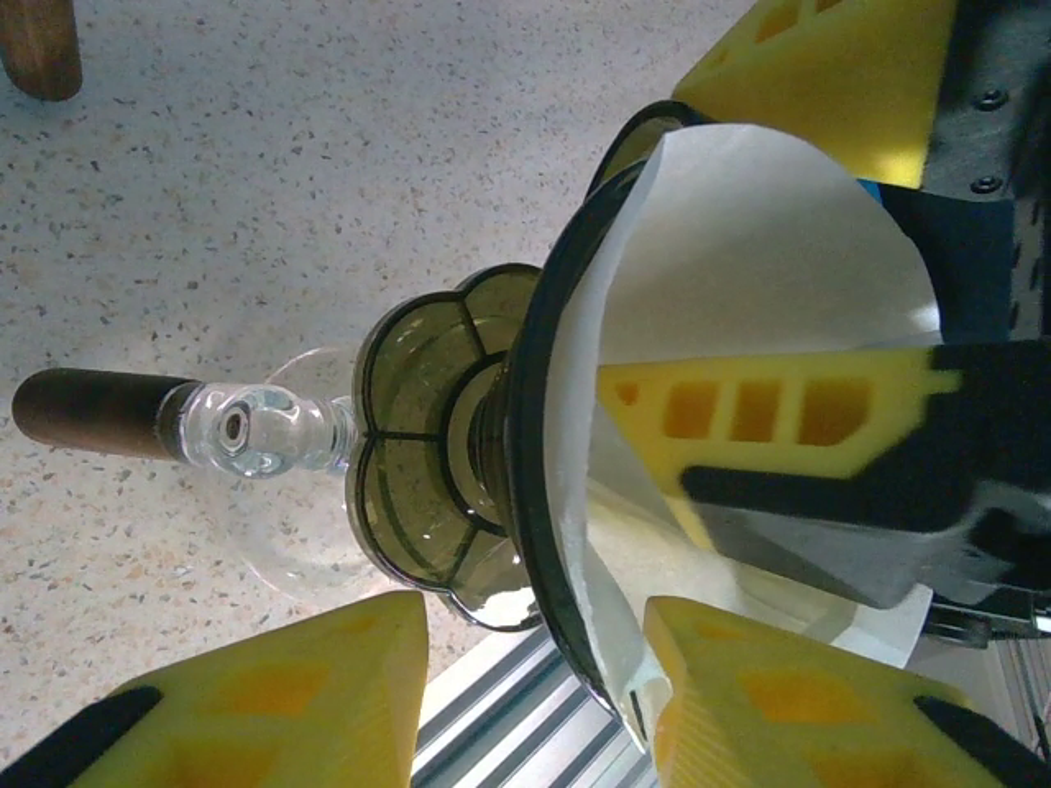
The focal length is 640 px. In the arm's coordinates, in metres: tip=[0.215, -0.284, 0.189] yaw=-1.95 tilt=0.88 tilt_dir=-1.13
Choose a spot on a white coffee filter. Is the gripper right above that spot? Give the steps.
White coffee filter: at (741, 247)
Going straight down, the gripper lands at: (534, 627)
Gap right in the picture ≈ 0.034 m
Gap up in the picture ≈ 0.062 m
Picture right, in the arm's axes = (cos(yaw), sin(yaw)) = (cos(-1.95), sin(-1.95)) = (-0.370, -0.929)
Picture up, in the arm's axes = (-sin(yaw), cos(yaw)) = (0.929, -0.370)
Move = gap right · picture right + gap up · picture up = 0.034 · (-0.370, -0.929) + 0.062 · (0.929, -0.370) = (0.045, -0.055) m
New position = tip + move = (0.215, -0.284) + (0.045, -0.055) = (0.260, -0.339) m
Distance to move = √(0.045² + (-0.055)²) = 0.071 m
Lined up (within 0.02 m)? 0.071 ≥ 0.02, so no
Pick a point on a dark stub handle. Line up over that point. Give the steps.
Dark stub handle: at (91, 411)
Going straight down, the gripper lands at: (534, 627)
Gap right in the picture ≈ -0.048 m
Gap up in the picture ≈ 0.038 m
Picture right, in the arm's axes = (cos(yaw), sin(yaw)) = (cos(-1.95), sin(-1.95)) = (-0.370, -0.929)
Picture up, in the arm's axes = (-sin(yaw), cos(yaw)) = (0.929, -0.370)
Move = gap right · picture right + gap up · picture up = -0.048 · (-0.370, -0.929) + 0.038 · (0.929, -0.370) = (0.053, 0.031) m
New position = tip + move = (0.215, -0.284) + (0.053, 0.031) = (0.268, -0.253) m
Distance to move = √(0.053² + 0.031²) = 0.061 m
Lined up before moving (within 0.02 m)? 0.061 ≥ 0.02, so no
